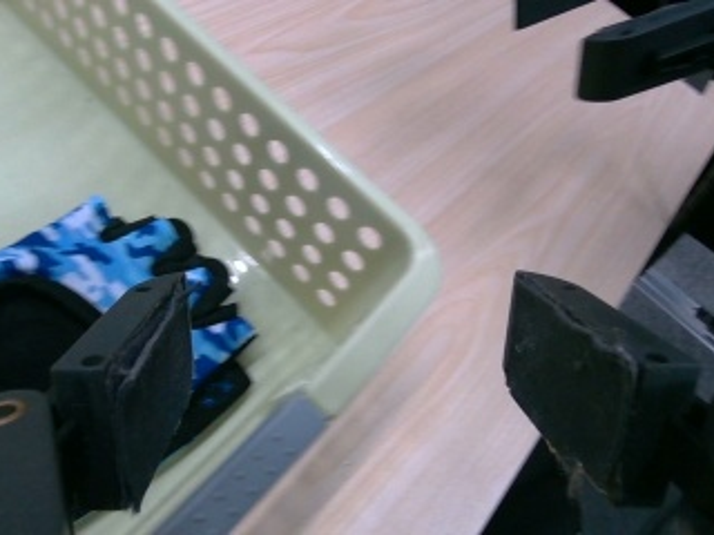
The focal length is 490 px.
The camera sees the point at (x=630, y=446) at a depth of 7.0 centimetres.
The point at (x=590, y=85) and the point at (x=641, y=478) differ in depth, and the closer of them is the point at (x=641, y=478).
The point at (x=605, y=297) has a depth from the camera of 29.7 centimetres.
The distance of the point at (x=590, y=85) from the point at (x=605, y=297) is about 16.0 centimetres.
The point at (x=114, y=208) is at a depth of 21.5 centimetres.
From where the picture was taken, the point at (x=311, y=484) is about 19.0 centimetres away.
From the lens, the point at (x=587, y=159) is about 35.8 centimetres away.
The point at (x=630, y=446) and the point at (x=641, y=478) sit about 0.6 centimetres from each other.
